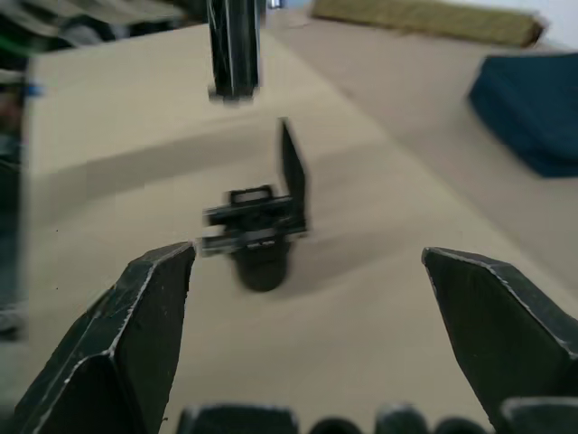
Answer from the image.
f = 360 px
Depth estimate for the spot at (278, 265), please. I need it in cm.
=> Roughly 25.5 cm from the viewpoint.
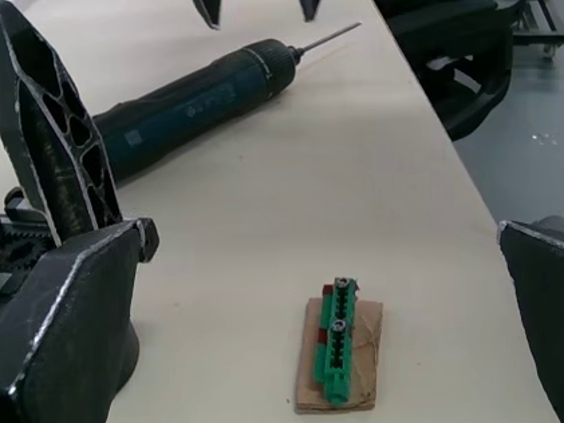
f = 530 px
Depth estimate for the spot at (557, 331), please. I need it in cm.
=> Roughly 8.0 cm from the viewpoint.
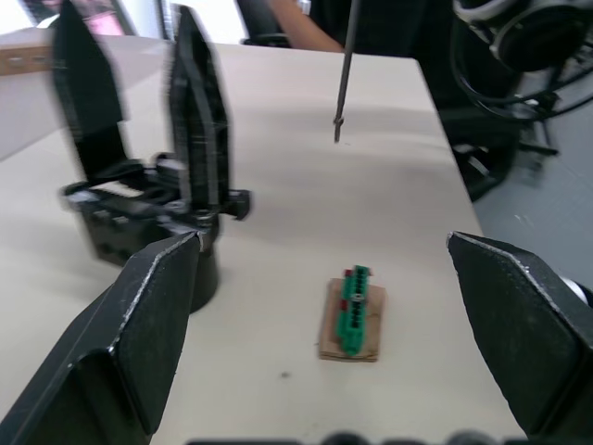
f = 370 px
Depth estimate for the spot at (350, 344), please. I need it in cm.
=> Roughly 16.8 cm from the viewpoint.
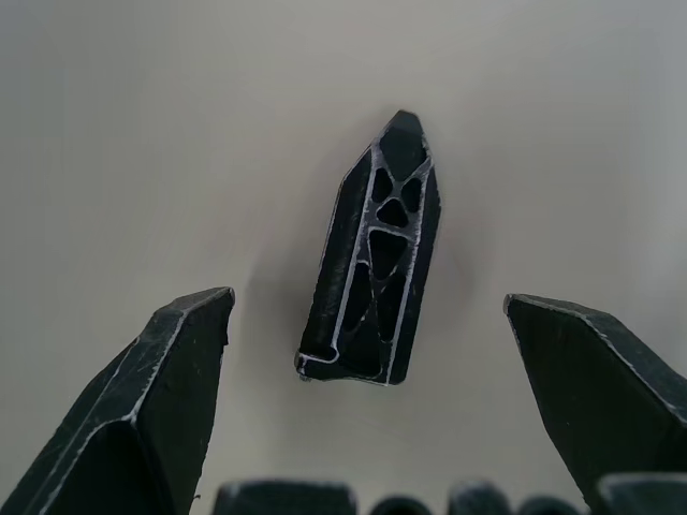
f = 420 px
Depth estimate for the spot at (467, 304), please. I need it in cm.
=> Roughly 10.8 cm from the viewpoint.
